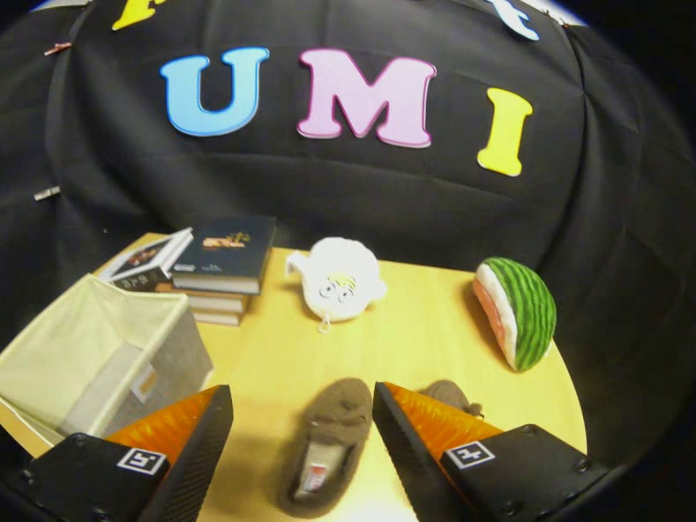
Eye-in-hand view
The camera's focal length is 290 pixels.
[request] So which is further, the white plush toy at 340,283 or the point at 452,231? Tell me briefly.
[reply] The farther one is the point at 452,231.
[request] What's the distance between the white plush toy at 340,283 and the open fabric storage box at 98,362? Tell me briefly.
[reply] 455 millimeters
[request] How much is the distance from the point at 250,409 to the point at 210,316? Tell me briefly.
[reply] About 219 millimeters, straight-line.
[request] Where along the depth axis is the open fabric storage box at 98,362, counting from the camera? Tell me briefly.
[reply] About 305 millimeters.
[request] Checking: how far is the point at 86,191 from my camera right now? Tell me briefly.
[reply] Around 693 millimeters.
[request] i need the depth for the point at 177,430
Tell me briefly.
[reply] Around 78 millimeters.
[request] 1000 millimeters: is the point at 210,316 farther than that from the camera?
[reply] No
